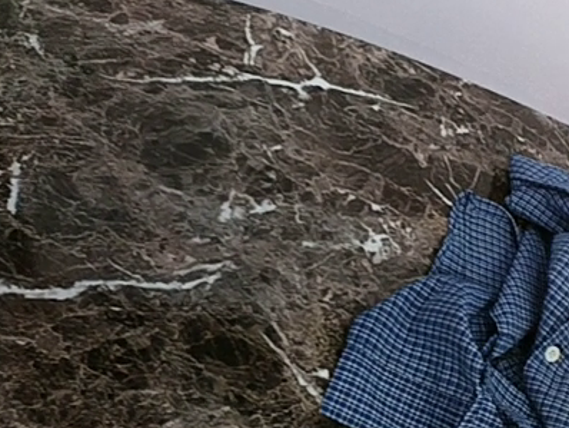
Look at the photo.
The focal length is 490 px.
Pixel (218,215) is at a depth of 13.3 in.
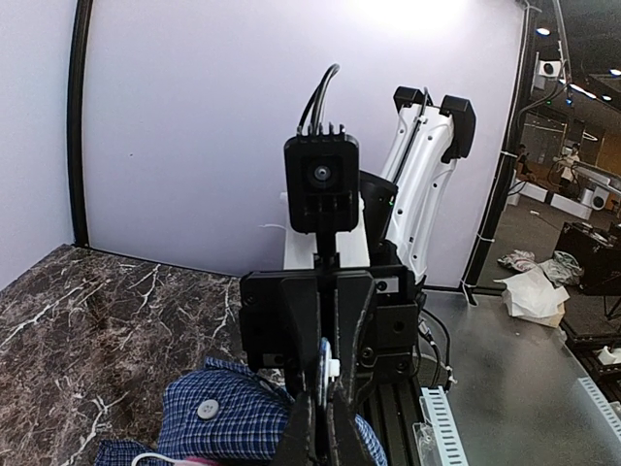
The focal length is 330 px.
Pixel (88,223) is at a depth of 30.1 in.
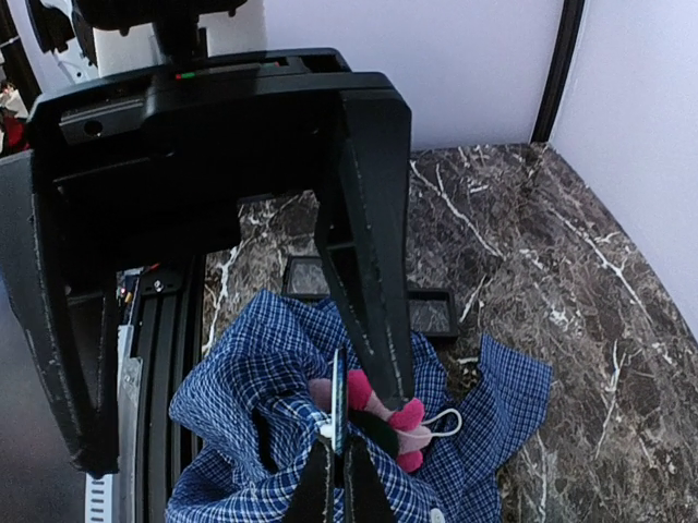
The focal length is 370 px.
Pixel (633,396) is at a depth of 13.8 in.
